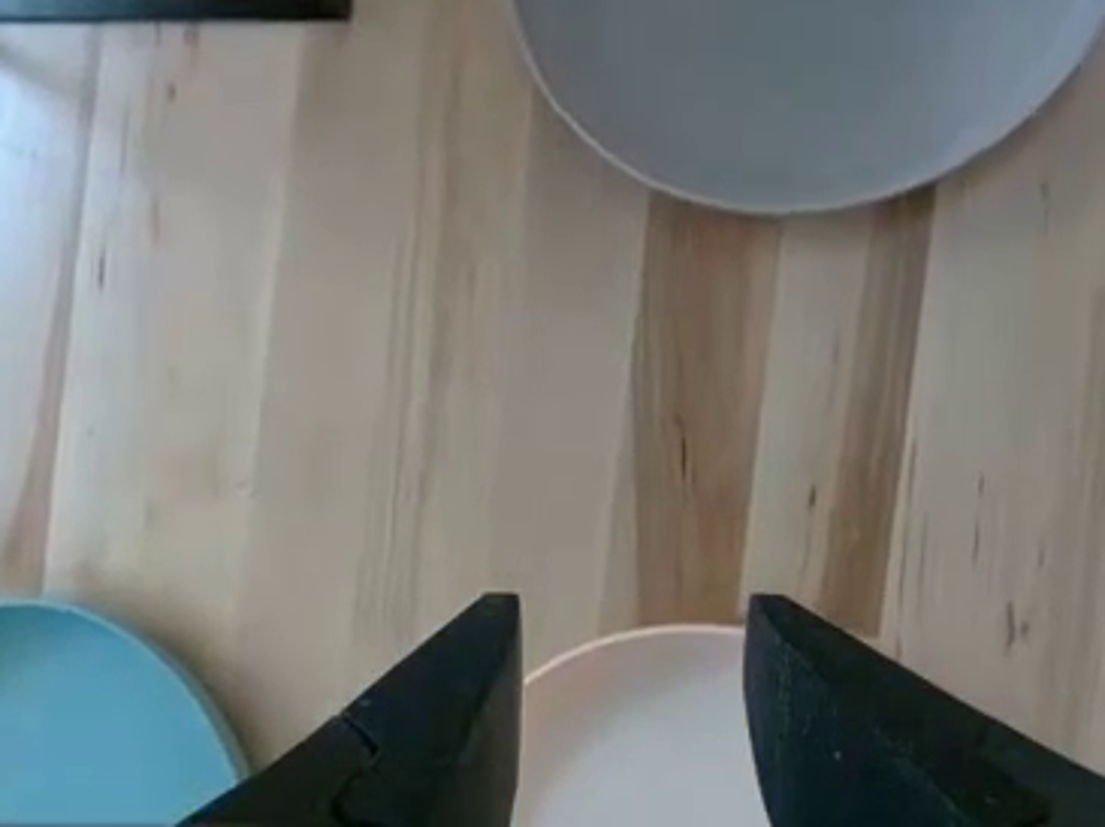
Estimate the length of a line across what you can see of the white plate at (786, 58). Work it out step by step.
Physical span ~ 16.9 cm
Edge pixels: (532, 66), (1076, 66)
Span in the image = 1076 - 532 = 544 px
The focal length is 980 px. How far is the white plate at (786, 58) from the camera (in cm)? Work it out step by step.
Distance from the camera = focal length * physical span / span in the image = 980 * 16.9 / 544 = 30.4 cm
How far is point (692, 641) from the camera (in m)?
0.31
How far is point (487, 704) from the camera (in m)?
0.08
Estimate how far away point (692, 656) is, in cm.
31.5
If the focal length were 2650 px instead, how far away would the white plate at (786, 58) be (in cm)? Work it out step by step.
Distance from the camera = focal length * physical span / span in the image = 2650 * 16.9 / 544 = 82.3 cm
